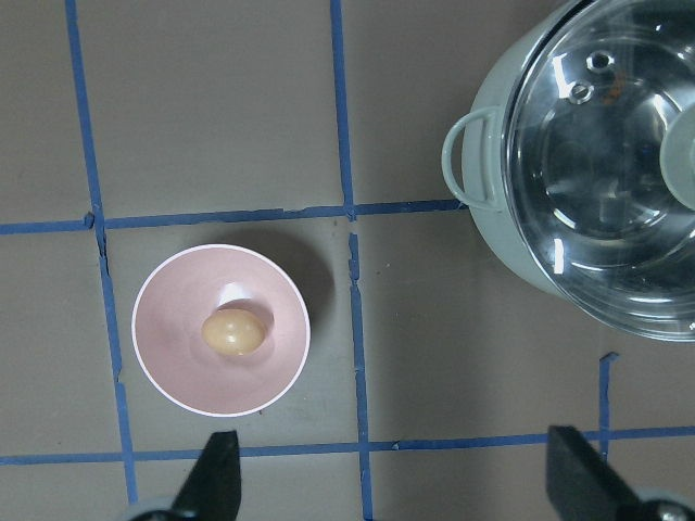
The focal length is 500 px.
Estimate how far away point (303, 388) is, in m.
0.496
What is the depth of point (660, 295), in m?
0.374
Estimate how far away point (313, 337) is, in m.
0.489
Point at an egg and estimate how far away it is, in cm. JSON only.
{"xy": [232, 331], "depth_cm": 44.4}
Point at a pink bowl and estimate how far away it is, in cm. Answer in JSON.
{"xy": [209, 277], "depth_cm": 46.8}
